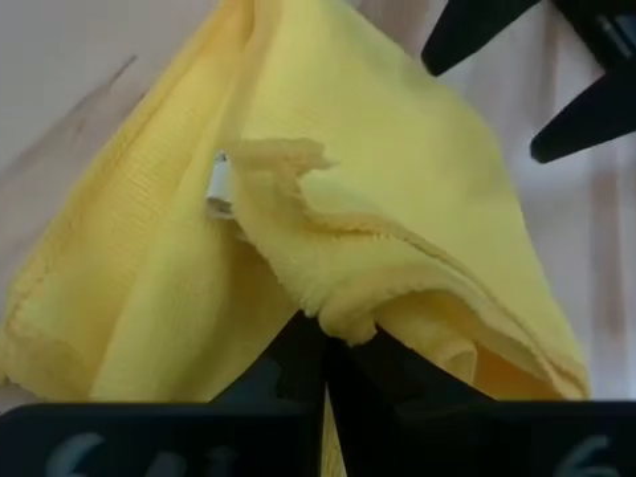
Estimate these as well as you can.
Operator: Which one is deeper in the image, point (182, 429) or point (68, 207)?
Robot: point (68, 207)
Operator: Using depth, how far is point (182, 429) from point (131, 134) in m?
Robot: 0.104 m
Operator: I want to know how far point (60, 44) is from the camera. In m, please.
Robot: 0.118 m
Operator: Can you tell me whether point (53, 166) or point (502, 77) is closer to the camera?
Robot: point (53, 166)
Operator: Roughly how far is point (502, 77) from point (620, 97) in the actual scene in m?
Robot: 0.224 m
